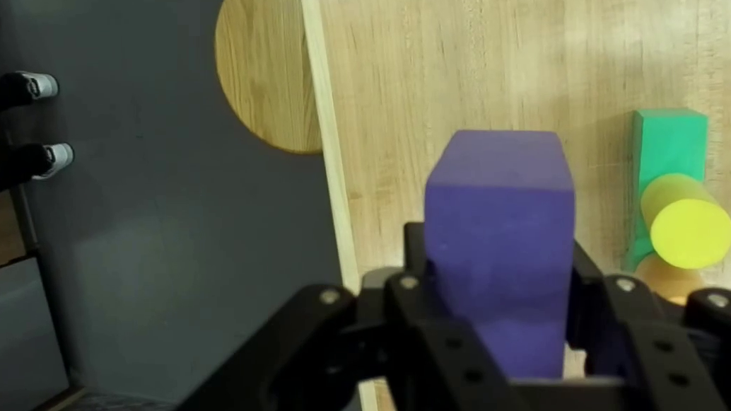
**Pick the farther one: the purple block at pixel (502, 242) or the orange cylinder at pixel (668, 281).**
the orange cylinder

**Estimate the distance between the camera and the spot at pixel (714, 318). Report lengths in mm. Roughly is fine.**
approx. 110 mm

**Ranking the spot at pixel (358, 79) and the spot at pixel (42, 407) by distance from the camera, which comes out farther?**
the spot at pixel (42, 407)

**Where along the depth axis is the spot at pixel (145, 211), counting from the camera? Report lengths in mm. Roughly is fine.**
approx. 2098 mm

